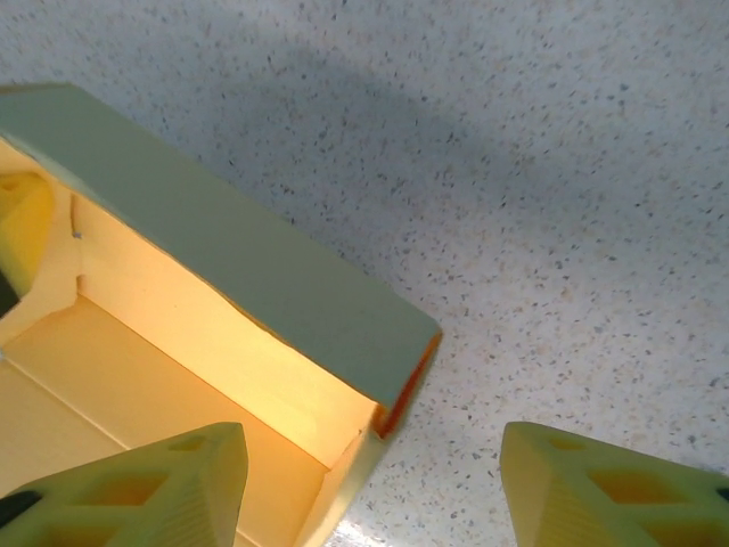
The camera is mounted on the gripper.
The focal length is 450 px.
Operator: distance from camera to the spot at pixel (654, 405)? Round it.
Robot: about 23 cm
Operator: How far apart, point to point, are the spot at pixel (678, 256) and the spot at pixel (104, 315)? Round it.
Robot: about 29 cm
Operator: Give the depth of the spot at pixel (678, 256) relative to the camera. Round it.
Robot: about 24 cm
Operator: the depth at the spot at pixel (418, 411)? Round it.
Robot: about 25 cm
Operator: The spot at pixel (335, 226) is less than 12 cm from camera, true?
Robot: no
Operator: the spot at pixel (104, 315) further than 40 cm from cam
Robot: no
